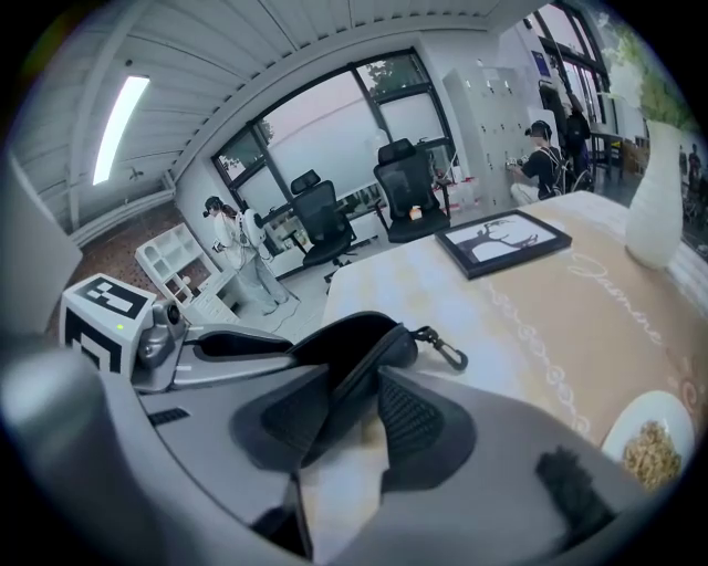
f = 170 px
- delta depth the surface at (346, 261) vs the surface at (356, 268)?
- 1.74 metres.
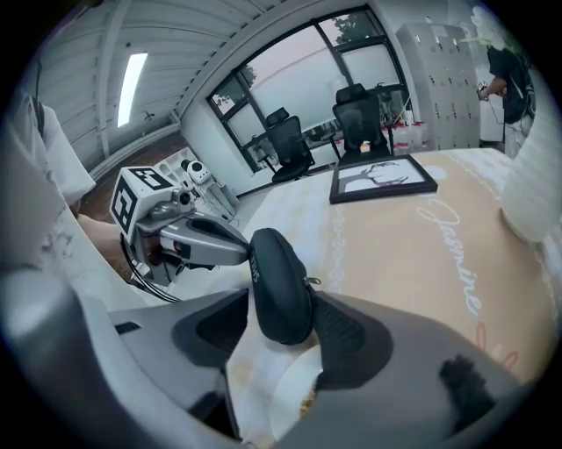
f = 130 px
- delta depth the surface at (333, 130) vs the case at (278, 285)?
- 1.96 metres.
